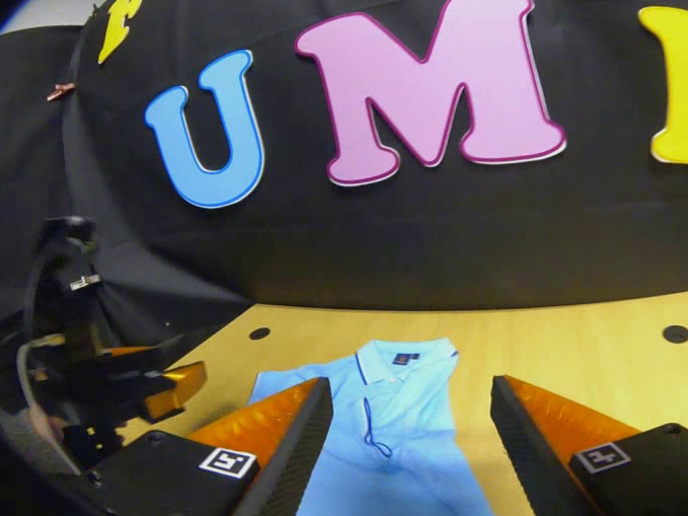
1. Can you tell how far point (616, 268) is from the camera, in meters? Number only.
0.415
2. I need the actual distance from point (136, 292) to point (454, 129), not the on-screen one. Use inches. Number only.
36.1
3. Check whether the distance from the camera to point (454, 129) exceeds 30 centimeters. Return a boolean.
True
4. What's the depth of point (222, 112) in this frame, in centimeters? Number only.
51.2
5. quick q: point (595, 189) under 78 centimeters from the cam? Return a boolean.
True
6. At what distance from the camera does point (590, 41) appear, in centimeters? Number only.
24.5
